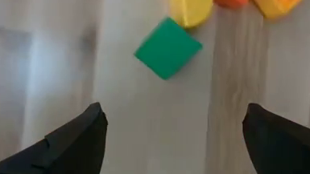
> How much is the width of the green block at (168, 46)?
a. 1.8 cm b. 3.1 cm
b
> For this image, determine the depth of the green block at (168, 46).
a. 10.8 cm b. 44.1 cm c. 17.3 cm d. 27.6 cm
c
